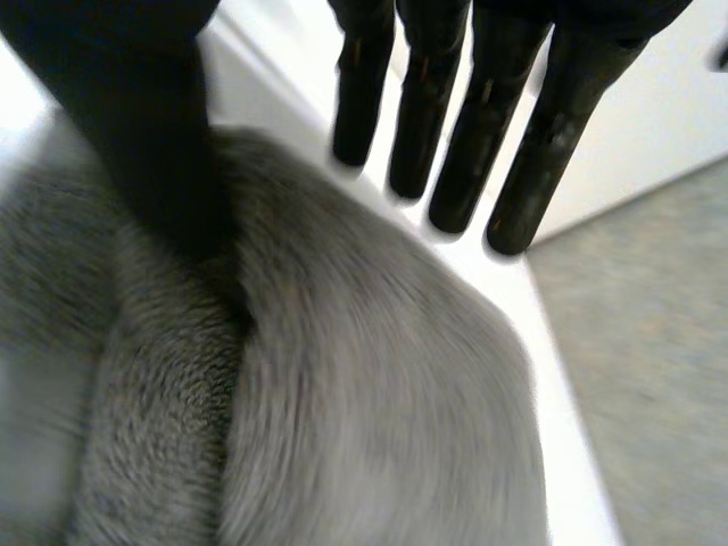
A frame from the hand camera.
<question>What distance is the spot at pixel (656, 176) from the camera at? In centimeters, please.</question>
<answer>That's 80.5 centimeters.</answer>
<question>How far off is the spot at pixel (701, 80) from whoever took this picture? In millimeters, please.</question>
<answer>Its depth is about 672 millimeters.</answer>
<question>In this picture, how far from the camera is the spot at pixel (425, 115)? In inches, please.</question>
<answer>Around 5.1 inches.</answer>
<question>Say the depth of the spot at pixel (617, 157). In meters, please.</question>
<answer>It's roughly 0.775 meters from the lens.</answer>
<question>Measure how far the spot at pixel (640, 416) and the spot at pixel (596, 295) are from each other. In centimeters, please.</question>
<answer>About 21.8 centimeters.</answer>
